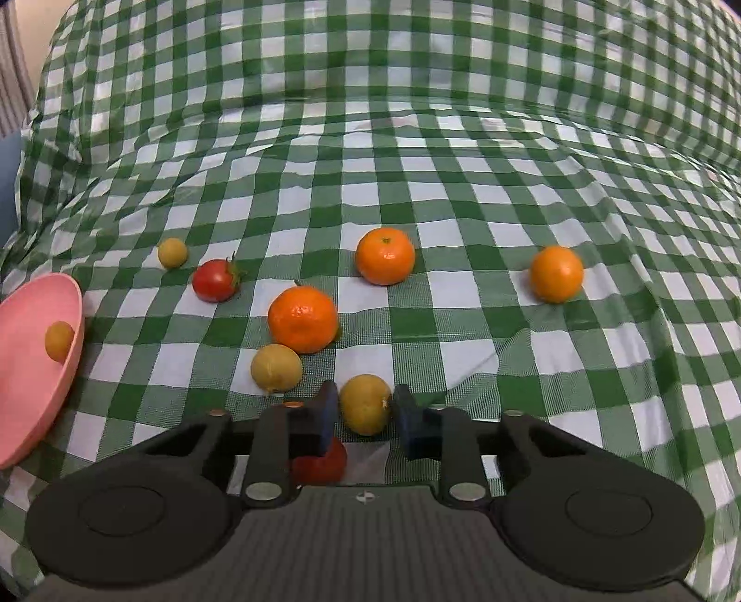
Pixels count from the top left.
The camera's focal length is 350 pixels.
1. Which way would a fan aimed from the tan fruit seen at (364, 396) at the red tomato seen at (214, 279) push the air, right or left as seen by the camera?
left
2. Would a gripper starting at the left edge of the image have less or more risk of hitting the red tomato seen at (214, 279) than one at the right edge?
more
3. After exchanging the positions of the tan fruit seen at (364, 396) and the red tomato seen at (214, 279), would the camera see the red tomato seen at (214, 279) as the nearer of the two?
yes
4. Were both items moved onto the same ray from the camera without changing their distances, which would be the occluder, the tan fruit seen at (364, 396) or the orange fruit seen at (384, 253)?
the tan fruit
